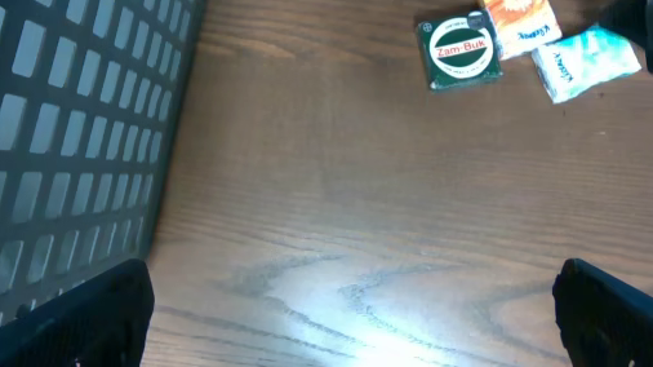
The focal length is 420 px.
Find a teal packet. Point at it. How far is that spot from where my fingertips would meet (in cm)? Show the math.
Where the fingertips would meet: pixel (345, 283), depth ≈ 9.5 cm
Teal packet: pixel (587, 58), depth ≈ 35.4 cm
Forward = object depth − fingertip depth = 35.4 − 9.5 = 25.9 cm
Right of the fingertips ≈ 20.4 cm
Down from the fingertips ≈ -9.9 cm
Straight-line distance = √(forward² + right² + down²) = √(25.9² + 20.4² + (-9.9)²) = 34.4 cm
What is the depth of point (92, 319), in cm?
7.8
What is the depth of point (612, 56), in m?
0.353
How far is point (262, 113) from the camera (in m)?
0.402
